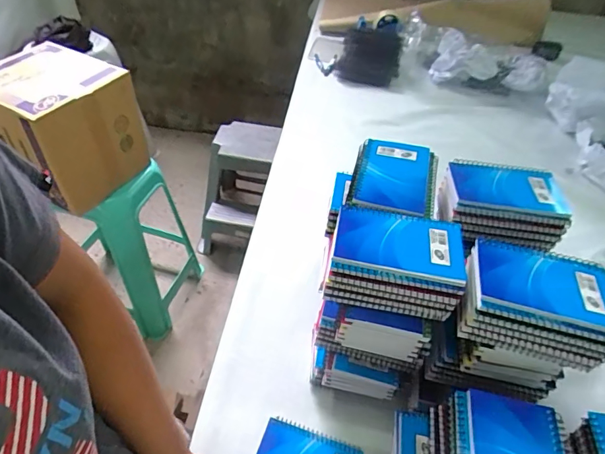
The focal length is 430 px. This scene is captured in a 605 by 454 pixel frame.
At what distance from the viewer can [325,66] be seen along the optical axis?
131.8 cm

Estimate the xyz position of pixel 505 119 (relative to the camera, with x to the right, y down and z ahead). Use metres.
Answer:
(0.563, -0.300, 1.194)

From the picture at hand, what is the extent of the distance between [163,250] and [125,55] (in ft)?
3.869

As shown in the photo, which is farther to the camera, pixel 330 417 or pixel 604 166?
pixel 604 166

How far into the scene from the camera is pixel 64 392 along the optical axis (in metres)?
0.221

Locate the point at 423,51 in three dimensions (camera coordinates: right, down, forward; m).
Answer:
(0.377, -0.548, 1.339)

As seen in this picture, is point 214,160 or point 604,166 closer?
point 604,166

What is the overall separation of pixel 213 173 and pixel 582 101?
1307 millimetres

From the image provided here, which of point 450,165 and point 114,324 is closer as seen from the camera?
point 114,324

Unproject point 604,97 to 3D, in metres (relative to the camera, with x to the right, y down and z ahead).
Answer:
(0.733, -0.313, 1.041)

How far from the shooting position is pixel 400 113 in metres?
1.179

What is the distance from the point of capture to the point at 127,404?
0.365 meters

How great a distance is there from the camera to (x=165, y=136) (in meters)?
2.331

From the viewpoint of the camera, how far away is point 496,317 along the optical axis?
0.400 meters

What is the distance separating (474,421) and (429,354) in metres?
0.119

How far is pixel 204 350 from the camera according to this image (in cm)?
153.7

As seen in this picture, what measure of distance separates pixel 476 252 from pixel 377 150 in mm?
188

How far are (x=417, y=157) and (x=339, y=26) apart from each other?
109.4cm

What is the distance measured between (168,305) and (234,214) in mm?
432

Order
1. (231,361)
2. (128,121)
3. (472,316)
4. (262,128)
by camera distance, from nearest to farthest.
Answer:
(472,316) < (231,361) < (128,121) < (262,128)

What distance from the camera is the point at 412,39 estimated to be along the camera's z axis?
1258 millimetres

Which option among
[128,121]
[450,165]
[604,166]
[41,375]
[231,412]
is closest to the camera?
[41,375]

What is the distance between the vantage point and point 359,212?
474 mm
